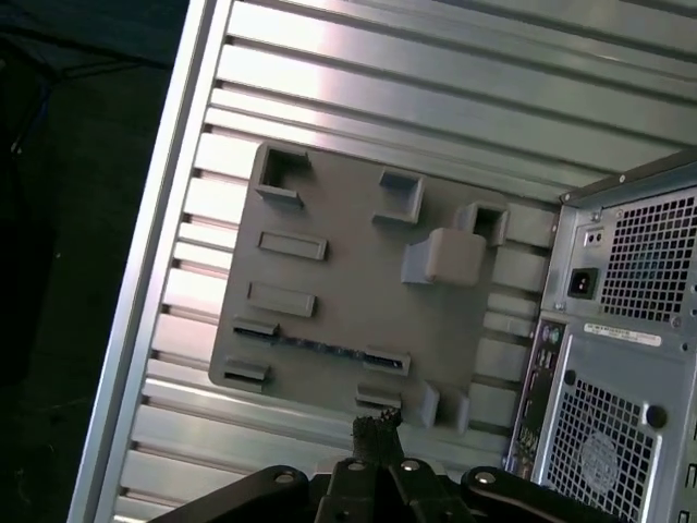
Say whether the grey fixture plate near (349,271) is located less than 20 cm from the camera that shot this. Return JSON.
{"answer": false}
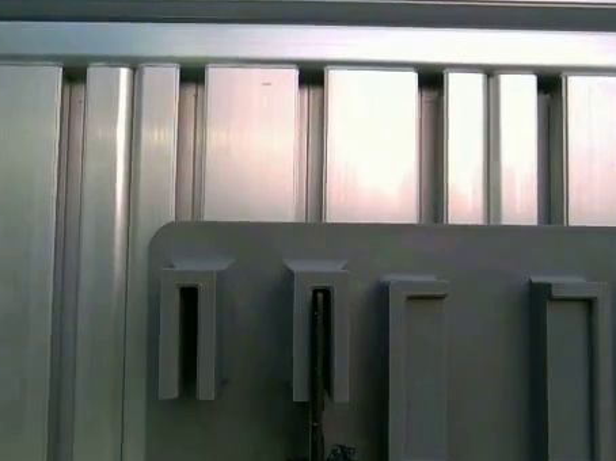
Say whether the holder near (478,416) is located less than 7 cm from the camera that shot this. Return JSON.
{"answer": false}
